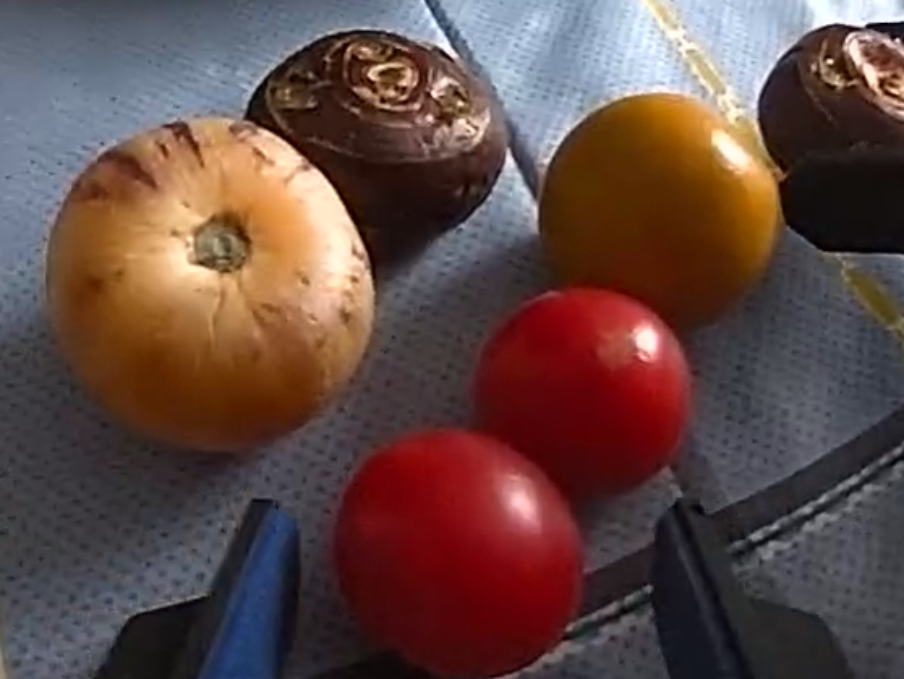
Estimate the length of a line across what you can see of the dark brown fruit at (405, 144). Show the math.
Physical span ≈ 4.0 cm
Edge pixels: (316, 39), (467, 217)
Apparent span = √((467 − 316)² + (217 − 39)²) = 233 px
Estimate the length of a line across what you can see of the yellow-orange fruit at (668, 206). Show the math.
Physical span ≈ 3.6 cm
Edge pixels: (551, 161), (775, 249)
Apparent span = √((775 − 551)² + (249 − 161)²) = 241 px
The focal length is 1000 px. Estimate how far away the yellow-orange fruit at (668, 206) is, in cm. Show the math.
Distance = focal length × physical span ÷ apparent span = 1000 × 3.6 ÷ 241 = 14.9 cm
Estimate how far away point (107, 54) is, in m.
0.19
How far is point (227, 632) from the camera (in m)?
0.09
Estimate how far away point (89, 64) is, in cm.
18.6
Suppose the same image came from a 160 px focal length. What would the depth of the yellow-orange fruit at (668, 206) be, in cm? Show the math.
Distance = focal length × physical span ÷ apparent span = 160 × 3.6 ÷ 241 = 2.4 cm
